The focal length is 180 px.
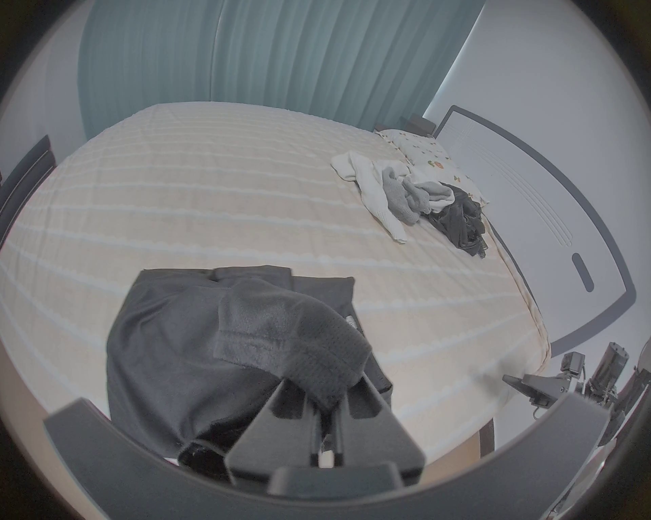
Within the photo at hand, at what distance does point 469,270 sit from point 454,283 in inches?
4.53

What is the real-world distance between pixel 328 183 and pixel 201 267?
0.338 meters

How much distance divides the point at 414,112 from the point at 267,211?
1.716 metres

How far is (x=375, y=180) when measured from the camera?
1.305 feet

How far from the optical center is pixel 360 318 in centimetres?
23.9

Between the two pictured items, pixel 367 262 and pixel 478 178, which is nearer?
pixel 367 262

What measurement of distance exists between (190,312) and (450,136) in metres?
1.494

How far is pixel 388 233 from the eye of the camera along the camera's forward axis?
370mm

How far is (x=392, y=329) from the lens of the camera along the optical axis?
242 mm

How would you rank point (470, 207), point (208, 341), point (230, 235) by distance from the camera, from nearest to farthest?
point (208, 341) < point (230, 235) < point (470, 207)

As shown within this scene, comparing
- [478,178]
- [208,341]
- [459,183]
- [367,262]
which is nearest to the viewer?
[208,341]

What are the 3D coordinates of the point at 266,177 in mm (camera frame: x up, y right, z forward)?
(186, -131, 363)

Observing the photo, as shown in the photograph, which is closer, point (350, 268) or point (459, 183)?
point (350, 268)

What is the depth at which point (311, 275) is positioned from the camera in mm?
256

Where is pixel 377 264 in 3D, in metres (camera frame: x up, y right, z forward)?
(-0.008, 0.094, 0.307)

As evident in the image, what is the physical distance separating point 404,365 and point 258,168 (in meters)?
0.485

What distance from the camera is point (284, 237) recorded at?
0.281 m

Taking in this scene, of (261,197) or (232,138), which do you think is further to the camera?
(232,138)

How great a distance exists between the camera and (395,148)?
0.842 metres

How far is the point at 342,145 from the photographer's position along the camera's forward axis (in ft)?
2.077

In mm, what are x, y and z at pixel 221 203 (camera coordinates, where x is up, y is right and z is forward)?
(102, -186, 283)

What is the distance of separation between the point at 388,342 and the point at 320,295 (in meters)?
0.120

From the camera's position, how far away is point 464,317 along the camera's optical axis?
297 mm
